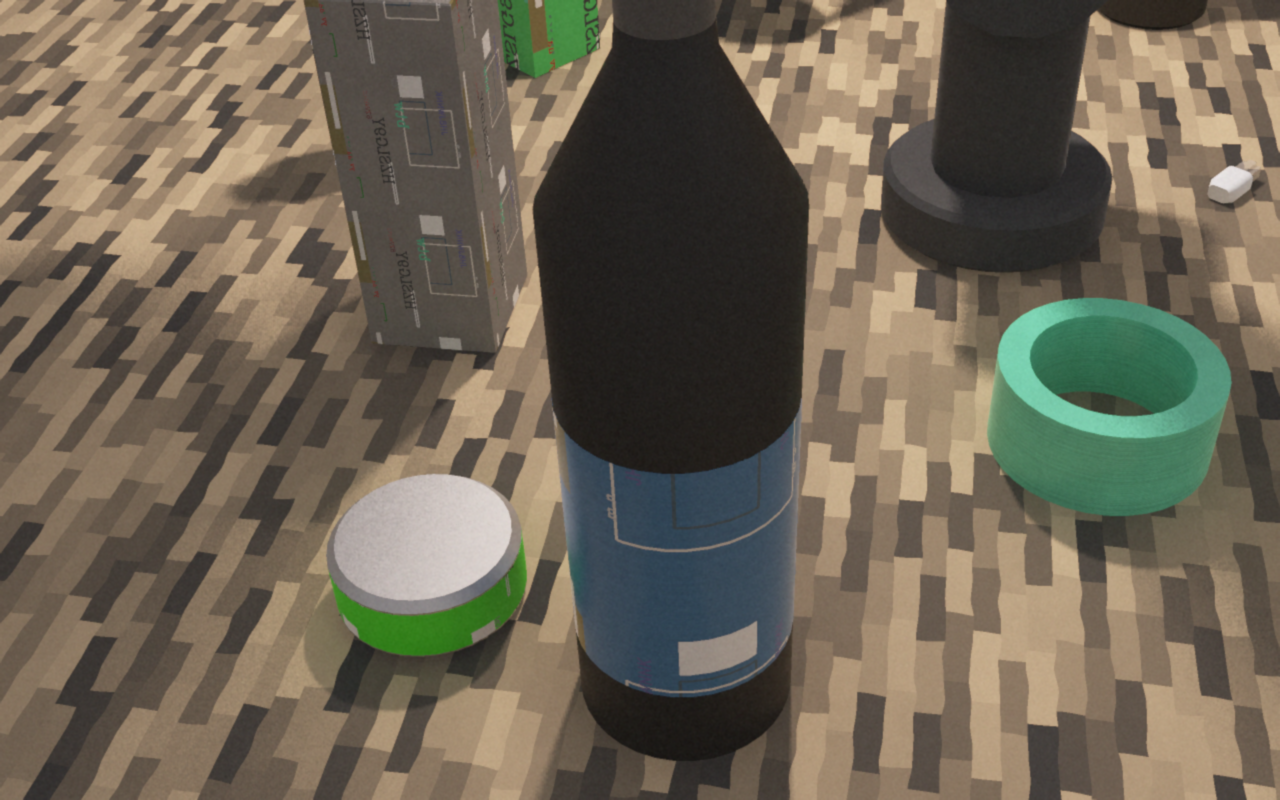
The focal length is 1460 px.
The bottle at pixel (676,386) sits 45.6 centimetres from the camera.
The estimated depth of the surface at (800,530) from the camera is 67.5 centimetres.
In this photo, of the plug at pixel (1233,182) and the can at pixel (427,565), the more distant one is the plug.
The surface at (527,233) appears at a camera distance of 87.7 centimetres.
